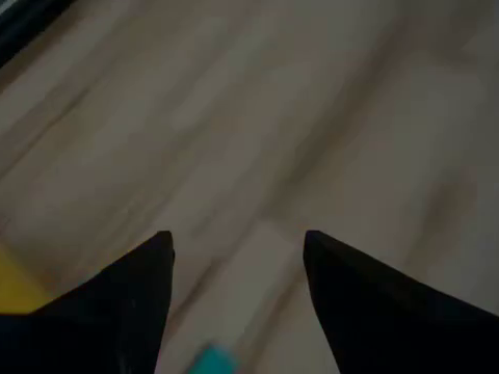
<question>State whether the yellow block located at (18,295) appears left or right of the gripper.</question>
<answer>Left</answer>
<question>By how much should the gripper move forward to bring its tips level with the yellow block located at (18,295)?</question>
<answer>~0.087 meters</answer>
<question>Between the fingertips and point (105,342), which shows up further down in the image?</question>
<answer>Point (105,342)</answer>
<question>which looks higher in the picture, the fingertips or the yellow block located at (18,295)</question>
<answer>The fingertips</answer>
